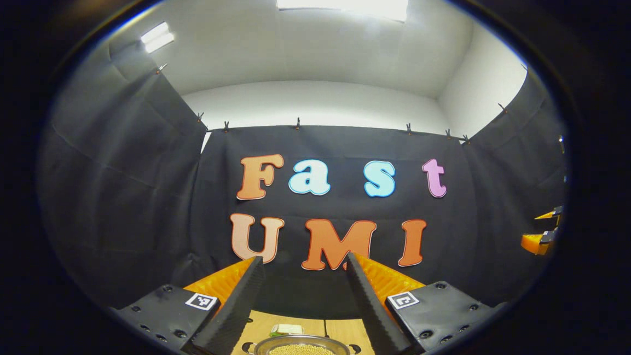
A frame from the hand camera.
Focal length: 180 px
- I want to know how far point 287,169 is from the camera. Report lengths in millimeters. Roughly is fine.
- Point 287,169 sits about 946 millimetres away.
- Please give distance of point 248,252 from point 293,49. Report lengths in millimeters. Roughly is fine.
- Estimated: 2620 millimetres.
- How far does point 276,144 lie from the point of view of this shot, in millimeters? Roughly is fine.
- It's 1044 millimetres away.
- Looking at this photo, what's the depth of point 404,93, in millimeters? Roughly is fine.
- I'd estimate 2237 millimetres.
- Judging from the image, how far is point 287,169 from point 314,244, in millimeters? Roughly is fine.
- It comes to 470 millimetres.
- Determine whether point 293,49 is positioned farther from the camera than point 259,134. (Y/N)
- Y.
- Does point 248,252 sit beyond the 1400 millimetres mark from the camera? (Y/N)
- N.
